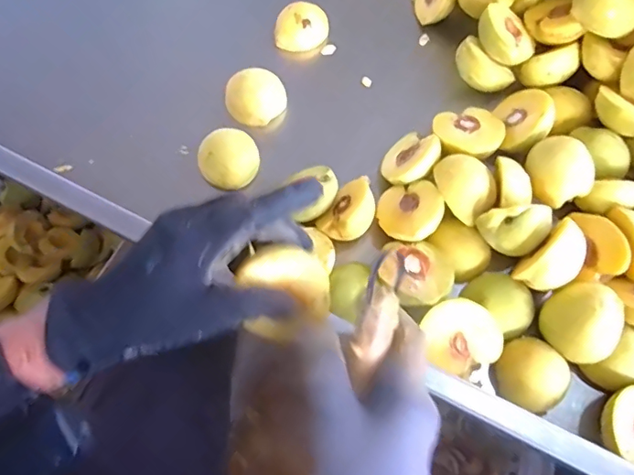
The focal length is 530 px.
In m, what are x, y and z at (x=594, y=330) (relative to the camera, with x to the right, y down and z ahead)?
(0.222, 0.074, 0.423)

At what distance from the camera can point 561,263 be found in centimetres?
43.8

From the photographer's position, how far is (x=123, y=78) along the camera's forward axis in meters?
1.248

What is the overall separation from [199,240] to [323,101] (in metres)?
0.380

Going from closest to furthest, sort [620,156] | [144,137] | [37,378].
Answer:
[37,378]
[620,156]
[144,137]

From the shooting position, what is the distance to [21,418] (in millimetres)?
315

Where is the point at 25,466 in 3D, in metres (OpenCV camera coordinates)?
(-0.164, 0.128, 0.306)

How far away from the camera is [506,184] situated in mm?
472

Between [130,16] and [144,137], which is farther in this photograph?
[144,137]

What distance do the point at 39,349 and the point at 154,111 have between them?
109.8 cm

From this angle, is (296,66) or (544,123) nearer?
(544,123)

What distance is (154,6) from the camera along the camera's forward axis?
1191 millimetres

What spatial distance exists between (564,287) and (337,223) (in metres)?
0.201

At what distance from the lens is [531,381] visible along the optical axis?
42.8 centimetres

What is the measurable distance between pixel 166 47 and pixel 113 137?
0.255 m

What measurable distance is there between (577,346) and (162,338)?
32.6 cm

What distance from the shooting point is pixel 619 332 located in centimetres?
42.0

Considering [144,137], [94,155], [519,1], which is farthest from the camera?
[144,137]

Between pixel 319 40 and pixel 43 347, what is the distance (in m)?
0.444

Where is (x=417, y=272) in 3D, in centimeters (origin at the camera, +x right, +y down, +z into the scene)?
(8.6, 2.9, 45.3)

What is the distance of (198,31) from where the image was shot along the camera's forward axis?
50.01 inches

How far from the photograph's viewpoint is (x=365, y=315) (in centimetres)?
30.4

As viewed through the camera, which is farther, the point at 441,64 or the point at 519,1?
the point at 441,64
